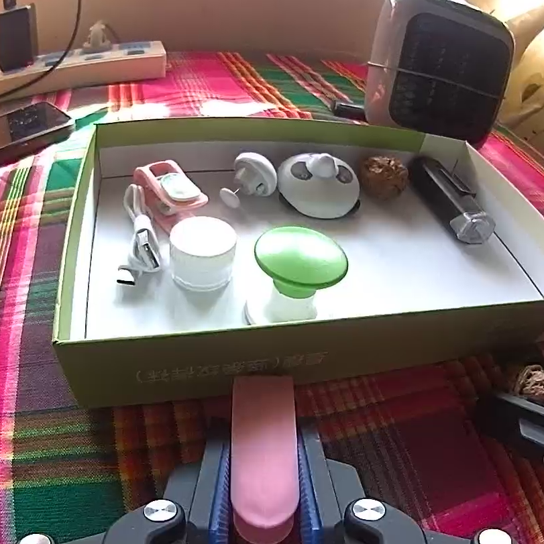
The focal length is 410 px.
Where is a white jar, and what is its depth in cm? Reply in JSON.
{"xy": [202, 252], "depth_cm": 15.3}
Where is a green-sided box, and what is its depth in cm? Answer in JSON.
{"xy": [194, 359], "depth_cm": 11.6}
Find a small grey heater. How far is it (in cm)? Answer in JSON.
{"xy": [439, 64], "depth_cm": 24.5}
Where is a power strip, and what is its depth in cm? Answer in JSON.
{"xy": [52, 82], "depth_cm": 30.5}
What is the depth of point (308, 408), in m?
0.14
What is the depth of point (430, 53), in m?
0.24
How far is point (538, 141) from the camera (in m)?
0.58
